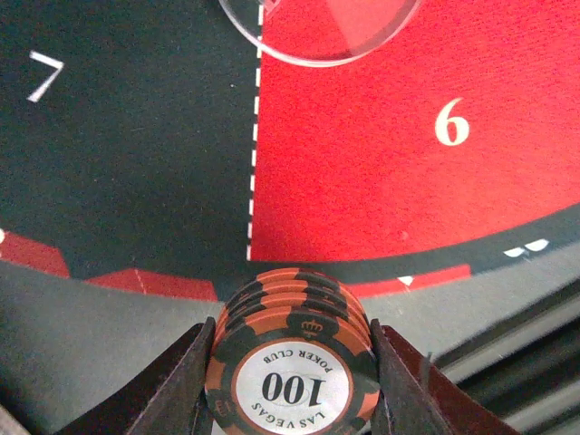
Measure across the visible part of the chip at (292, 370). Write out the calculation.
Actual size ~ 3.8 cm
Edges: (207, 370), (376, 370)
Size in the image = 376 - 207 = 169 px
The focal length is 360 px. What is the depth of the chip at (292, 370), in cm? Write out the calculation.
Depth = focal length * actual size / size in the image = 360 * 3.8 / 169 = 8.1 cm
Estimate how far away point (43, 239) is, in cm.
11.0
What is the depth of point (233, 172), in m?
0.108
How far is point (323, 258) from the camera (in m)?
0.117
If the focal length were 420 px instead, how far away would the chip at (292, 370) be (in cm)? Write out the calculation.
Depth = focal length * actual size / size in the image = 420 * 3.8 / 169 = 9.4 cm
